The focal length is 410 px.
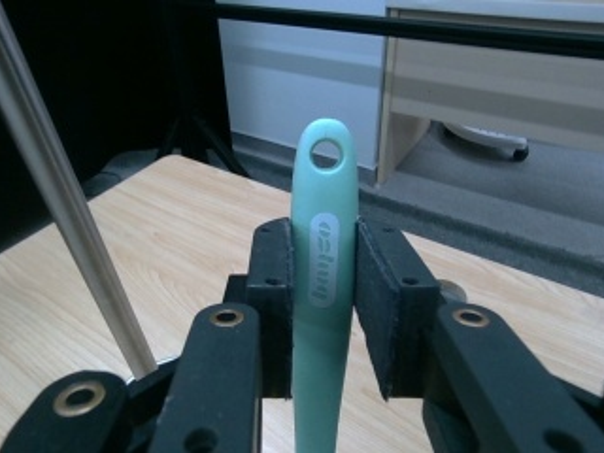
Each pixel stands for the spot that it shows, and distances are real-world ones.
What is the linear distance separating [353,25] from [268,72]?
2.286 feet

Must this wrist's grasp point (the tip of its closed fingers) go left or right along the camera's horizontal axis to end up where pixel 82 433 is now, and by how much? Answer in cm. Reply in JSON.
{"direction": "left", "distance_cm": 3.2}

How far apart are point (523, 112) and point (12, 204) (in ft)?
5.96

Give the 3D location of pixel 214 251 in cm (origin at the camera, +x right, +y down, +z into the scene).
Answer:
(-11.9, 3.5, 55.2)

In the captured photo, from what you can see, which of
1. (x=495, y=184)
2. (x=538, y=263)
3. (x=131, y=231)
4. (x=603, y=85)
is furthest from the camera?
(x=495, y=184)

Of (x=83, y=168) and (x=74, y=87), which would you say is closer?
(x=74, y=87)

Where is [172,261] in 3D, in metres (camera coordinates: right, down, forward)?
(-0.173, 0.047, 0.542)

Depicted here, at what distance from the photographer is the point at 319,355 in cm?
11.3

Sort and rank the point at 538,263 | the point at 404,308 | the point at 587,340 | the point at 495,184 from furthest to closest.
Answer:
the point at 495,184 → the point at 538,263 → the point at 587,340 → the point at 404,308

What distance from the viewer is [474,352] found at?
6.1 cm

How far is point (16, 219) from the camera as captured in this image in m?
1.53

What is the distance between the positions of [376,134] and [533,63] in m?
0.56

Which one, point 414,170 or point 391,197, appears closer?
point 391,197

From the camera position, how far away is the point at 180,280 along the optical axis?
0.52 meters

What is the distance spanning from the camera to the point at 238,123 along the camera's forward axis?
6.468 feet

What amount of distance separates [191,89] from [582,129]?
1341 millimetres

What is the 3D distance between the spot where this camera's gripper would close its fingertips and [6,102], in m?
0.15

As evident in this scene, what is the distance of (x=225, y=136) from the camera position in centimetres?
179.0

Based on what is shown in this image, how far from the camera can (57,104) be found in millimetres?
1537

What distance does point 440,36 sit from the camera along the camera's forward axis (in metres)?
0.98

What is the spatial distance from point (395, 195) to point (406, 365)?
1639mm

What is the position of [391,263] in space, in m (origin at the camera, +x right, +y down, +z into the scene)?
(0.018, 0.007, 0.082)

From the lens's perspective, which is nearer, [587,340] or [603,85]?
[587,340]

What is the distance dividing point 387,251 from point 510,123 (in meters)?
1.45

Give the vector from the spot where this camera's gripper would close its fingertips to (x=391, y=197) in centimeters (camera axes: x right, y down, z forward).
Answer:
(35.4, -12.4, 155.2)

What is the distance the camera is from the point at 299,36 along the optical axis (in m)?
1.53

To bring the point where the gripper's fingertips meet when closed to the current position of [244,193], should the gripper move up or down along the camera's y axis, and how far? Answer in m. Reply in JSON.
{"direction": "up", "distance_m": 0.060}
